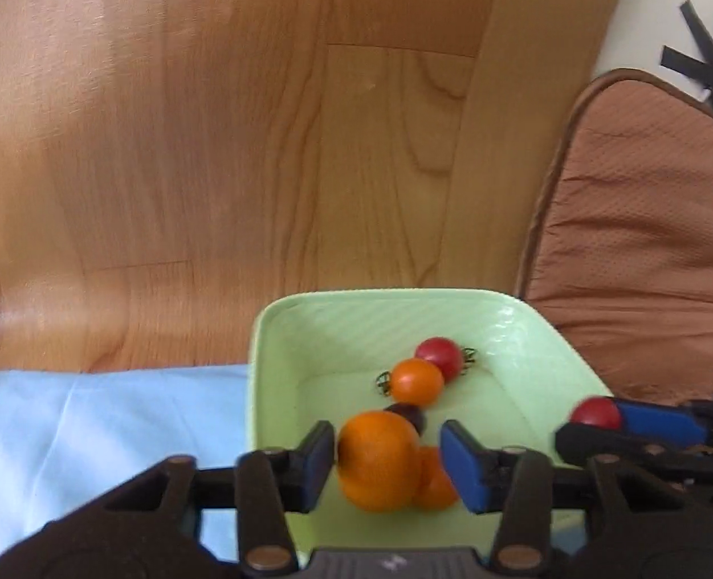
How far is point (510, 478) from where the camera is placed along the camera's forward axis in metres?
0.095

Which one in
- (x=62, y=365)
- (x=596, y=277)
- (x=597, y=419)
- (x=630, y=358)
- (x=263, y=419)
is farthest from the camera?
(x=596, y=277)

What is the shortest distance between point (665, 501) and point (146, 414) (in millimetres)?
247

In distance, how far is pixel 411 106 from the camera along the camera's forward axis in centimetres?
23.9

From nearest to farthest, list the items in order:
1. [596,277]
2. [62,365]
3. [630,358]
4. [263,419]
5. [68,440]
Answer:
[263,419], [68,440], [62,365], [630,358], [596,277]

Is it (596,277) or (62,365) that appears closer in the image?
(62,365)

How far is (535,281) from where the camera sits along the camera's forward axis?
0.308 meters

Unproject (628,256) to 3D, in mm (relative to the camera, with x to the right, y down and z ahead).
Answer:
(229, -33, 307)

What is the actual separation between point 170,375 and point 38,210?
151 mm

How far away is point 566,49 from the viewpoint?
21.6 centimetres

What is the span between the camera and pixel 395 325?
26.4 cm

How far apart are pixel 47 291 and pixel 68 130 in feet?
0.410

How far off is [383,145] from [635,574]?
0.251 meters

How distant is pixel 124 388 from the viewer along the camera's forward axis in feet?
0.776

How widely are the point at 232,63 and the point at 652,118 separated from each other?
28.8cm

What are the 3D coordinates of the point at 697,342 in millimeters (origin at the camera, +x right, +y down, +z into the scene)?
(318, 42, 302)

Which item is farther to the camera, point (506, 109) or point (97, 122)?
point (506, 109)

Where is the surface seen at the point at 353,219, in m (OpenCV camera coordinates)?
(-0.003, -0.047, 0.281)

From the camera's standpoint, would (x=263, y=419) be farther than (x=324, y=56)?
No

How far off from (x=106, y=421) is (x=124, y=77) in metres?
0.197

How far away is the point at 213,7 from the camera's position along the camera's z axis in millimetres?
180

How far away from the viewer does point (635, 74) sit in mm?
232

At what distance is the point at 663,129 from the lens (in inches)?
9.71
